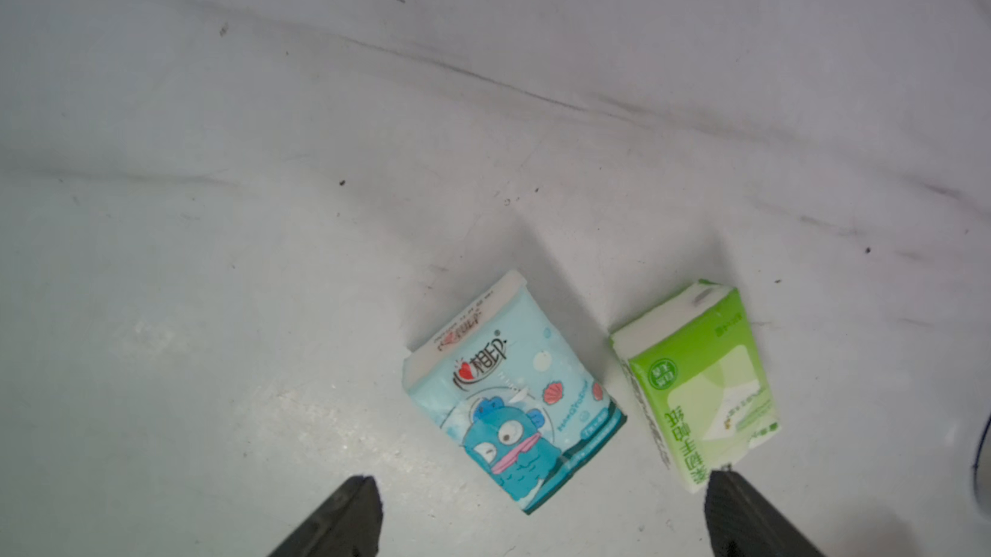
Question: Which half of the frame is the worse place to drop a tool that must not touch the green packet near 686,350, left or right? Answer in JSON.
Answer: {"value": "right"}

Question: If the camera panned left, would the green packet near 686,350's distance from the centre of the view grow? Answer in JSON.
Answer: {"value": "yes"}

